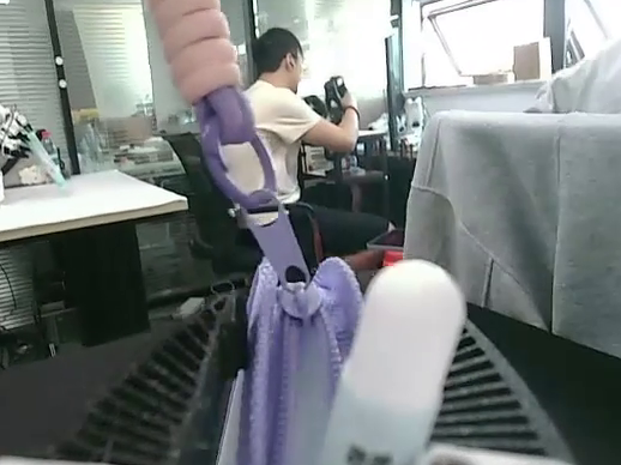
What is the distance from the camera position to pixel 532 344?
501 millimetres

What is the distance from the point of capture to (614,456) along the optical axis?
14.18 inches

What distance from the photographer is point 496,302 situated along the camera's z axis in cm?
62.8

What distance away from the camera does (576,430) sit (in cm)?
38.6
